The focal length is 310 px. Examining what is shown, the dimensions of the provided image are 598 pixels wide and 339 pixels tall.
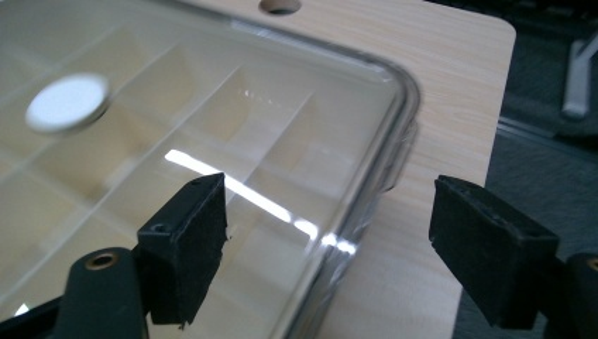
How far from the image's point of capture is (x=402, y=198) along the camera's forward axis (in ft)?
0.70

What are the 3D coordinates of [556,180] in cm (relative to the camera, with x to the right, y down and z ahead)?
(88.8, 3.7, 104.9)

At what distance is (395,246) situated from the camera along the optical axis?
193mm

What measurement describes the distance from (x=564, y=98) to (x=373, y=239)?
1.48 meters

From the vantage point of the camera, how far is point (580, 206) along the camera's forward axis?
99.2 centimetres

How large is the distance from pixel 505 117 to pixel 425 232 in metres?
1.27

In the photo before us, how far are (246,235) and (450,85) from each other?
223 millimetres

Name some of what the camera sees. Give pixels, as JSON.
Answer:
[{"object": "white round disc", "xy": [66, 103]}]

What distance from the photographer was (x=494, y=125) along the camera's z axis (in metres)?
0.25

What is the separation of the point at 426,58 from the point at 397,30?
5.3cm

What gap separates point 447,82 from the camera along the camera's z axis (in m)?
0.28

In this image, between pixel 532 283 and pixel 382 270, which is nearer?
pixel 532 283

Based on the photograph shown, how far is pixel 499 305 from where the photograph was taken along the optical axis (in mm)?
70

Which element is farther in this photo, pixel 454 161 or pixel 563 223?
pixel 563 223

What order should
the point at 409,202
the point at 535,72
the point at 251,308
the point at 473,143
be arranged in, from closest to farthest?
the point at 251,308
the point at 409,202
the point at 473,143
the point at 535,72

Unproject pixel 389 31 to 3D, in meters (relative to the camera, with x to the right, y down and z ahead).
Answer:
(0.097, -0.147, 0.326)

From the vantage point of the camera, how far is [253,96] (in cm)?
24.7

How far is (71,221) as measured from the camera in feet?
0.66
